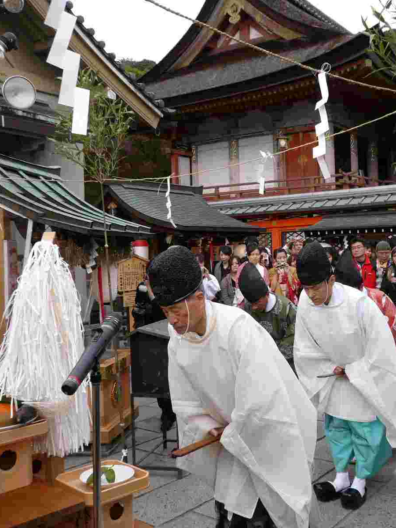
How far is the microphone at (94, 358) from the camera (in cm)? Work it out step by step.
Edges: (119, 312), (65, 394)
True size parallel to the image plane ≈ 36.1 cm
Size in the image = sqrt((119 - 65)^2 + (394 - 312)^2) = 98 px
Focal length ≈ 530 px
Distance = focal length * true size / size in the image = 530 * 36.1 / 98 = 195.2 cm
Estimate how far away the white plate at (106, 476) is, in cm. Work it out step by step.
Edges: (79, 476), (134, 473)
True size parallel to the image plane ≈ 29.0 cm
Size in the image = sqrt((134 - 79)^2 + (476 - 473)^2) = 55 px
Distance = focal length * true size / size in the image = 530 * 29.0 / 55 = 279.5 cm
